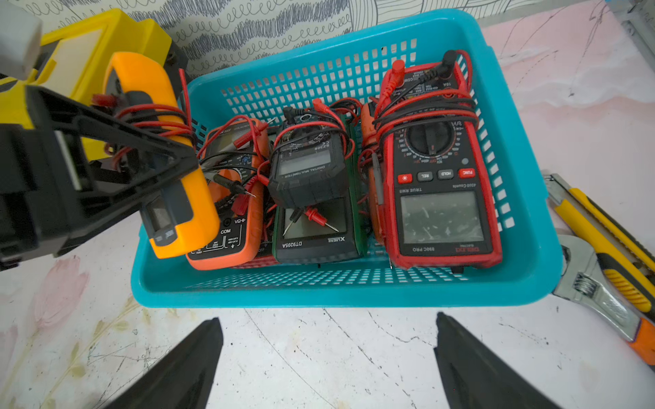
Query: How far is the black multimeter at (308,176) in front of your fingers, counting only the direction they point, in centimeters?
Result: 10.6cm
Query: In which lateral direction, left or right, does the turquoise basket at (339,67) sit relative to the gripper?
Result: Right
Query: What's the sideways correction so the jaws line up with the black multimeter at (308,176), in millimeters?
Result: Left by 14mm
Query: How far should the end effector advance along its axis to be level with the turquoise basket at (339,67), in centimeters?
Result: 25.4cm
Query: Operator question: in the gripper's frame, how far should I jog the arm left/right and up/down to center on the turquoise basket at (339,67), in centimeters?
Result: Right by 1.6cm, up by 9.9cm
